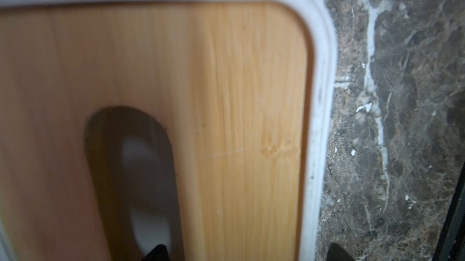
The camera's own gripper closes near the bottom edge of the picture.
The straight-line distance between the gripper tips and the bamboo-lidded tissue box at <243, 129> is 0.066 metres.
